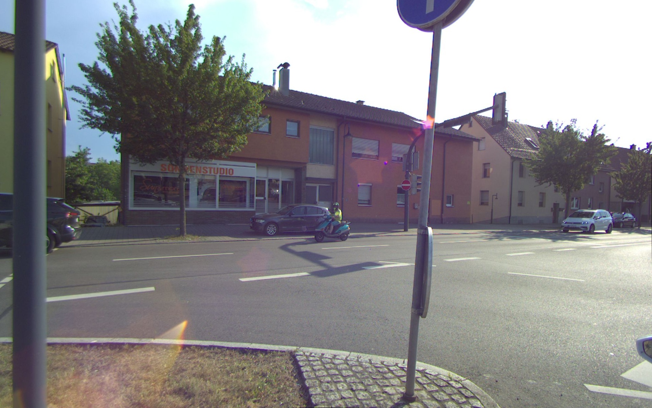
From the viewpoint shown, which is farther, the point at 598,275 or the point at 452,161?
the point at 452,161

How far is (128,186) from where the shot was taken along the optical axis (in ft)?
54.7

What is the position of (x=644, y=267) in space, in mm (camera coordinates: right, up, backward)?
(8260, -1528, -8746)

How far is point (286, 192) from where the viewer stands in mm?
22995

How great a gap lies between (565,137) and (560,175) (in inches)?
123

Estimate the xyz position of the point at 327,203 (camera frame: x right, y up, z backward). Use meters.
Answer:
(-0.06, 0.22, -22.49)

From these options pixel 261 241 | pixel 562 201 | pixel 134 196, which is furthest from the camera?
pixel 562 201

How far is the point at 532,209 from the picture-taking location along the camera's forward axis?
33.0 m

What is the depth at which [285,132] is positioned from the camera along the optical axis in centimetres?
2047

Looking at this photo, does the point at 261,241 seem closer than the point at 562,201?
Yes

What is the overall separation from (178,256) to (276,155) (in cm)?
1184

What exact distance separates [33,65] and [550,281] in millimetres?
8206

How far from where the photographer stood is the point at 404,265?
8256mm

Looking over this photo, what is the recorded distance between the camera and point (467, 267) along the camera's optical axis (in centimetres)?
836

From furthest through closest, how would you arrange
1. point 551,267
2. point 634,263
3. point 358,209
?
point 358,209 > point 634,263 > point 551,267

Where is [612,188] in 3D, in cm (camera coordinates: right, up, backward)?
(3088, 192, -3630)

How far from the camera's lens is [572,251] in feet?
37.6

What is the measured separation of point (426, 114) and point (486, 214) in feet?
111

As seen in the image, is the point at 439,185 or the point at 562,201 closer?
the point at 439,185

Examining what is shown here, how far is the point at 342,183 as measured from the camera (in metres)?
22.7

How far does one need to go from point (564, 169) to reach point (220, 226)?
27339 millimetres

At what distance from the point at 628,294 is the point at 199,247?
10.6 meters

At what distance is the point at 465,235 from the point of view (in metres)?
16.9
